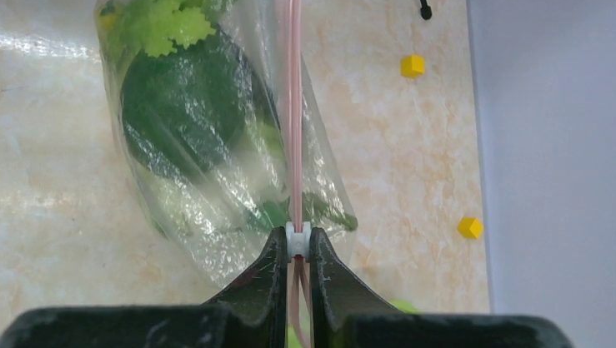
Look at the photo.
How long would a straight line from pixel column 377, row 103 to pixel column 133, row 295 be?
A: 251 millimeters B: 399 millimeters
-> B
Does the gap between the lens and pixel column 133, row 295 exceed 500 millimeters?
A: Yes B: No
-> B
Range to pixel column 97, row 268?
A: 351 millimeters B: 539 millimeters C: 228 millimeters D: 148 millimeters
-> A
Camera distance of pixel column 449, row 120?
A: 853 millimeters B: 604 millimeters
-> B
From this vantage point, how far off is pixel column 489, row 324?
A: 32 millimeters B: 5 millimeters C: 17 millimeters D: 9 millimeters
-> A
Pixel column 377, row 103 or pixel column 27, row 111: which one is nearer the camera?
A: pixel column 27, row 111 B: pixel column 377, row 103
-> A
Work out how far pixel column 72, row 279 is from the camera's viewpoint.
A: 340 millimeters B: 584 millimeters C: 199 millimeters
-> A
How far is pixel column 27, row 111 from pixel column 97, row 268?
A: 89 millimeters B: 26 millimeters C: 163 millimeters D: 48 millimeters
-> C
